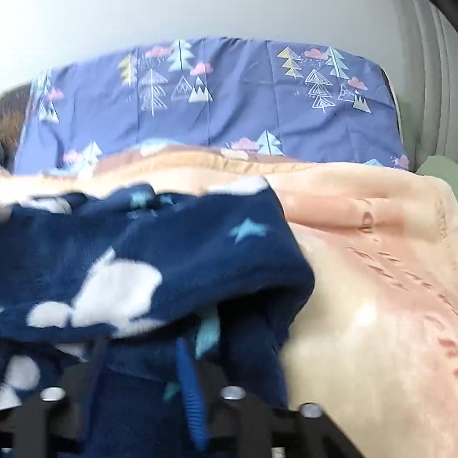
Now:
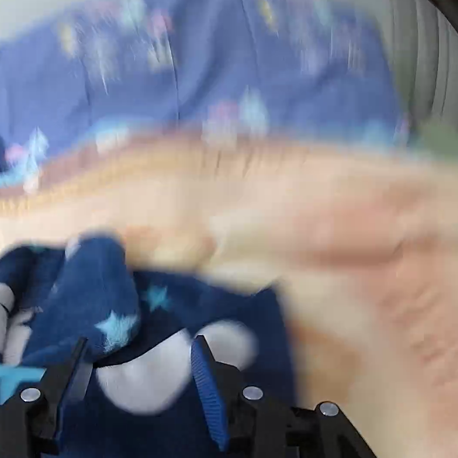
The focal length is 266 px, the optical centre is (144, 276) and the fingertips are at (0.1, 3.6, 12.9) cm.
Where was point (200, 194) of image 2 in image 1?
[209, 177]
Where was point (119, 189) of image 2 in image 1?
[153, 173]
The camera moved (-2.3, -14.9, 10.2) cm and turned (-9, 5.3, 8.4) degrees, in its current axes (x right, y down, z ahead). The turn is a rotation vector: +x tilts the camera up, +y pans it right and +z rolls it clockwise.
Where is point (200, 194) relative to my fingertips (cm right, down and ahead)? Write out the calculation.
Match in image 1: (209, 177)
Lens distortion: too large to triangulate
Estimated depth: about 29.6 cm
Right of the camera: about 6.5 cm
Down from the camera: about -9.7 cm
From the fingertips = (right, down, depth) - fingertips = (6.5, -9.7, 29.6) - (0.1, 3.6, 12.9) = (6.4, -13.3, 16.7) cm
Between the fingers? no
